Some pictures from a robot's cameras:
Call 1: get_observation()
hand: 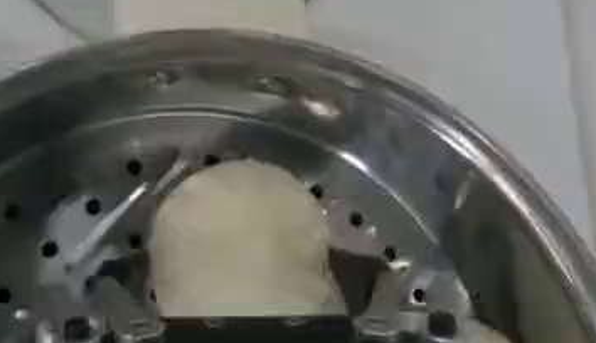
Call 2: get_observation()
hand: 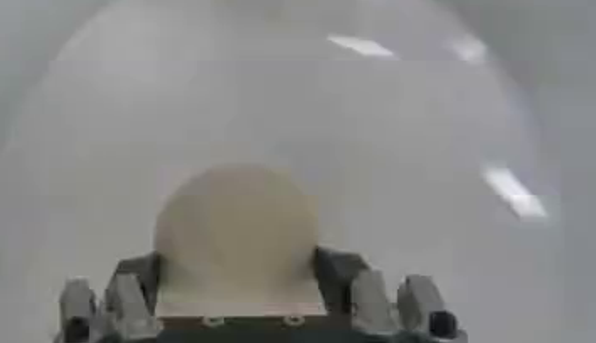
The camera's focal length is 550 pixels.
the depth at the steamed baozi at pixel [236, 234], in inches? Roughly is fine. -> 7
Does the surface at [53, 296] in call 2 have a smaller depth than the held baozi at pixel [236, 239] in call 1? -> no
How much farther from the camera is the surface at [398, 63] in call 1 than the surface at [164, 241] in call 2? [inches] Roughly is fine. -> 11
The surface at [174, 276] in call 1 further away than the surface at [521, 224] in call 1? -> no
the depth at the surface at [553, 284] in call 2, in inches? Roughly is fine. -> 14
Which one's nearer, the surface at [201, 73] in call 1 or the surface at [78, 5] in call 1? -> surface at [201, 73] in call 1
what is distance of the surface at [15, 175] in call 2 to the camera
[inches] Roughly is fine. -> 10
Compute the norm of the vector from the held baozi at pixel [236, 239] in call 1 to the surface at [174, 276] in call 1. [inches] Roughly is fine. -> 1
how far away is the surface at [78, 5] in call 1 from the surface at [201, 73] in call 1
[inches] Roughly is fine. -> 9
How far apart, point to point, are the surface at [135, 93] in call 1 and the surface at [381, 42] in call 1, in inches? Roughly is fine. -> 12
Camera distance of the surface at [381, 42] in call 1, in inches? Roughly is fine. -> 19
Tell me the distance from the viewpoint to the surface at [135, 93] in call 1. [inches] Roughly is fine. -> 8
